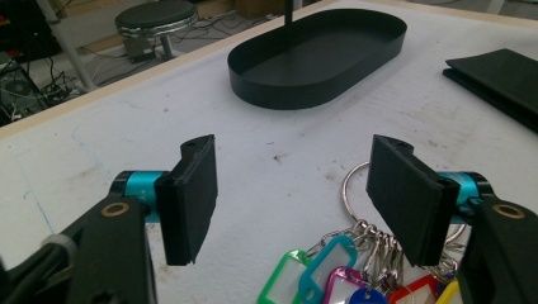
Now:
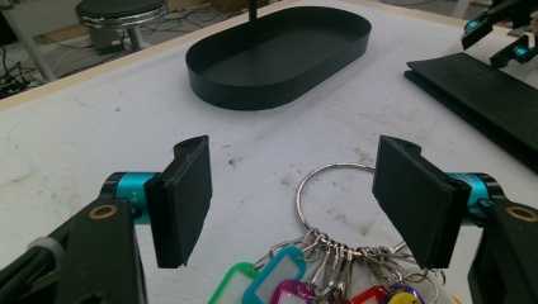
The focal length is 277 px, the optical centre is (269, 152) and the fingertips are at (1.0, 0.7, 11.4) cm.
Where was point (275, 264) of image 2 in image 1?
[328, 251]
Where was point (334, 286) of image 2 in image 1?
[388, 273]
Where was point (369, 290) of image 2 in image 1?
[423, 278]
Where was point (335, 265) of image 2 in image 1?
[386, 254]
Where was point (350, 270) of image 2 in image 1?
[401, 259]
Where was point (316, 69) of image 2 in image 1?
[354, 69]
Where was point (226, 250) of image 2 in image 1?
[277, 238]
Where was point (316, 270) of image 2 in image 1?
[368, 258]
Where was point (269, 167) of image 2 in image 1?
[313, 163]
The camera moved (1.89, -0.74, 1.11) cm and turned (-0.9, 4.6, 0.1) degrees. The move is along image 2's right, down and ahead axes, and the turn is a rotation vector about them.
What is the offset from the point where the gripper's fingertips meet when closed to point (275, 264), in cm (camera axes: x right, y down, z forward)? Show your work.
In image 1: (328, 251)
Lens distortion: small
With the camera's turn undone = (328, 251) rotated by (0.9, -4.6, -0.1) degrees = (305, 245)
Parallax in x = 305 - 275 = 30 px
Pixels from centre = 305 - 269 = 36 px
Depth = (focal length * move right - pixels from centre * move ahead) / parallax = (277 * 1.89 - 36 * 1.11) / 30 = (523.53 - 39.96) / 30 = 483.57 / 30 = 16.1 cm
Right of the camera = (x - centre x) * depth / focal length = (275 - 269) * 16.1 / 277 = 0.3 cm
Down from the camera = (y - centre y) * depth / focal length = (264 - 152) * 16.1 / 277 = 6.5 cm
Offset = (right, down, depth) - fingertips = (0.3, 6.5, 16.1) - (1.0, 0.7, 11.4) = (-0.7, 5.8, 4.7) cm
Between the fingers? no
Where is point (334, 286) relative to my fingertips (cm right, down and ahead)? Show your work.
In image 1: (388, 273)
Lens distortion: small
With the camera's turn undone = (388, 273) rotated by (0.9, -4.6, -0.1) degrees = (362, 264)
Parallax in x = 362 - 334 = 28 px
Pixels from centre = 362 - 269 = 93 px
Depth = (focal length * move right - pixels from centre * move ahead) / parallax = (277 * 1.89 - 93 * 1.11) / 28 = (523.53 - 103.23) / 28 = 420.3 / 28 = 15.0 cm
Right of the camera: about 3.6 cm
Down from the camera: about 7.4 cm
Offset = (right, down, depth) - fingertips = (3.6, 7.4, 15.0) - (1.0, 0.7, 11.4) = (2.6, 6.7, 3.6) cm
Between the fingers? no
